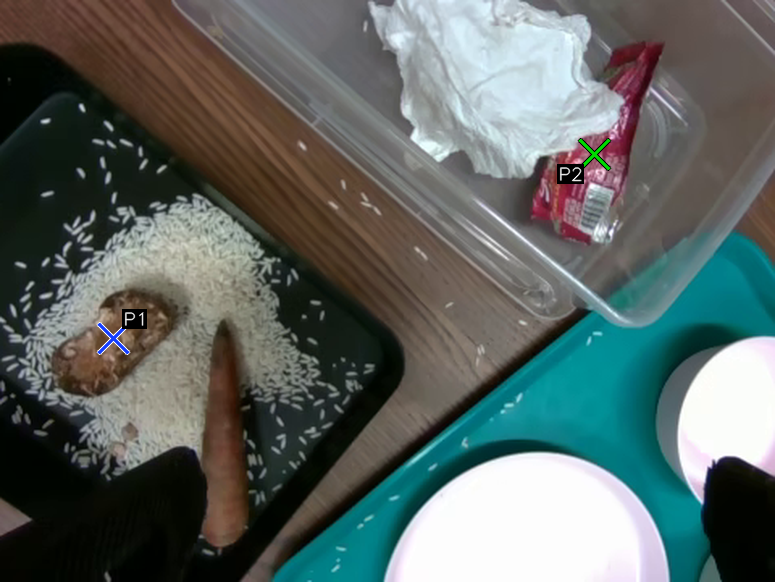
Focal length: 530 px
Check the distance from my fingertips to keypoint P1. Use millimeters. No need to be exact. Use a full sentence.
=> Measured from the fingertips, keypoint P1 is 260 mm away.
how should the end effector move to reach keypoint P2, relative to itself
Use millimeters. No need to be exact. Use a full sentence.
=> From the current fingertip position, keypoint P2 is reached by moving 87 mm to the right, 5 mm up and 265 mm forward.
